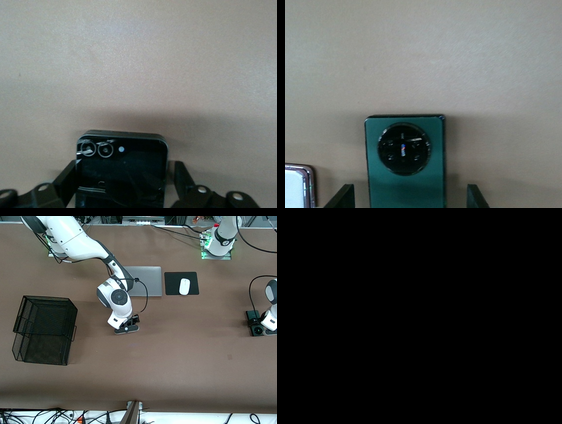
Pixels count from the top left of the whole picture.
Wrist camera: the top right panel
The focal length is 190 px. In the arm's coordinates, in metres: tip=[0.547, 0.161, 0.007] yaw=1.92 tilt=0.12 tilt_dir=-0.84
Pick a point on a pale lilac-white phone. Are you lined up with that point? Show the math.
Pale lilac-white phone: at (286, 191)
Going straight down, the gripper lands at: (411, 185)
Error right in the image ≈ -0.117 m
Error up in the image ≈ -0.005 m
Image right, in the arm's axes = (cos(yaw), sin(yaw)) = (cos(1.92), sin(1.92)) = (-0.342, 0.940)
Image up, in the arm's axes = (-sin(yaw), cos(yaw)) = (-0.940, -0.342)
Move = error right × image right + error up × image up = -0.117 × (-0.342, 0.940) + (-0.005) × (-0.940, -0.342) = (0.045, -0.108) m
Goal = tip + move = (0.547, 0.161) + (0.045, -0.108) = (0.592, 0.053) m
Length of the move = √(0.045² + (-0.108)²) = 0.117 m
Lined up (within 0.02 m)? 0.117 ≥ 0.02, so no
